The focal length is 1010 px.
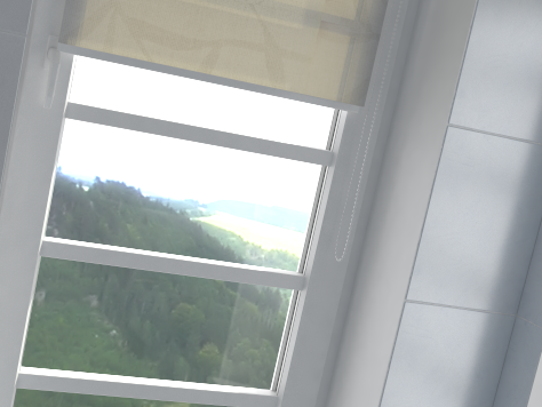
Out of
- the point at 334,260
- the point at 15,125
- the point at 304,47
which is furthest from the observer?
the point at 334,260

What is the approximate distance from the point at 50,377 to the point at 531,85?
105cm

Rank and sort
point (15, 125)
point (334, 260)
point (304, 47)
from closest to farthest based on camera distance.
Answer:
point (15, 125) < point (304, 47) < point (334, 260)

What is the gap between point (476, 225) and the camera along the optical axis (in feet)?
6.27

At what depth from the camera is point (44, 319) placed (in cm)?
186

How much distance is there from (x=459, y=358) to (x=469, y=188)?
33 centimetres

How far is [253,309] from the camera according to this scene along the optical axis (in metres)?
2.01

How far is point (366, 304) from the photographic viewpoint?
6.61 feet

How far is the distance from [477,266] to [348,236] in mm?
251

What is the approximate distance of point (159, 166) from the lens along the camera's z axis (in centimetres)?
189

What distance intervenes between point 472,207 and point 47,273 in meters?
0.80

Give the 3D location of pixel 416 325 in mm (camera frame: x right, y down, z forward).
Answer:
(274, 229, 1908)

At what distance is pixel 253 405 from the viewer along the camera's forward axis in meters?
2.04

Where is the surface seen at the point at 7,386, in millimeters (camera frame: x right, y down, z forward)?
(-486, 338, 1845)

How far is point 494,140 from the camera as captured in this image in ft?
6.20

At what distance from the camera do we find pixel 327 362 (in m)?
2.10

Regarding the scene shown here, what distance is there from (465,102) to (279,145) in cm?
36

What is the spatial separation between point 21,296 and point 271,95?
23.3 inches

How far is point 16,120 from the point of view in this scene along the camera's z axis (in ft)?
5.80

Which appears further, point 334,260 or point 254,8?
point 334,260

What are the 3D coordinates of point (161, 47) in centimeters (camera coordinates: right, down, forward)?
(-19, -28, 181)

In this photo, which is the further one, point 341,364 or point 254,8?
point 341,364
